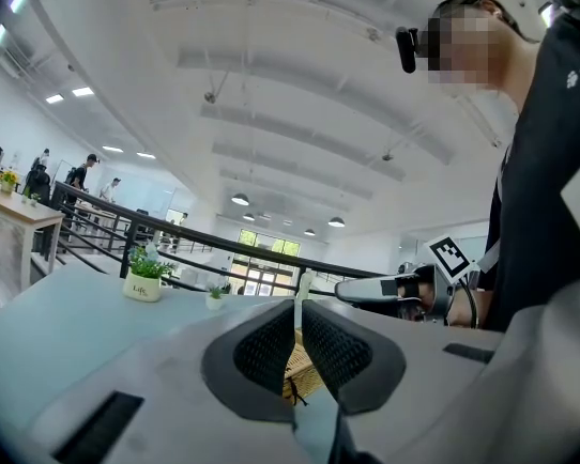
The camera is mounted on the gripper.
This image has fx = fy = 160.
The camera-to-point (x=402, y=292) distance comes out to 0.17 metres.
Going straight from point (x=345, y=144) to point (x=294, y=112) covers 1.37 metres.
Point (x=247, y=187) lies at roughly 5.98 metres from the camera.
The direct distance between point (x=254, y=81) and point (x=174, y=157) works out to 2.36 metres.
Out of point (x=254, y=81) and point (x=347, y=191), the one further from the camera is point (x=347, y=191).
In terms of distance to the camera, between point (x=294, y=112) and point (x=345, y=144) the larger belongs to point (x=345, y=144).
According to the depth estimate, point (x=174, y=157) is 3.03 metres from the camera.
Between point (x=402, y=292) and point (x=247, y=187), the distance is 6.32 metres.
